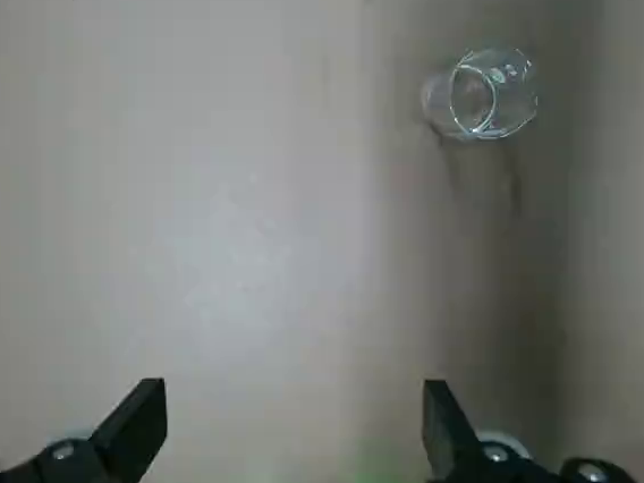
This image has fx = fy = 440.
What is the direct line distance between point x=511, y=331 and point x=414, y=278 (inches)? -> approx. 6.5 inches
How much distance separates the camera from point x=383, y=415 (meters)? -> approx. 0.658 meters
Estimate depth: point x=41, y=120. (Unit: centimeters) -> approx. 56.4 centimeters
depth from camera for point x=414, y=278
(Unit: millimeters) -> approx. 613 millimeters
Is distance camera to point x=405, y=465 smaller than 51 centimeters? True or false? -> false
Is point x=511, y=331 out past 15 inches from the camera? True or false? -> true
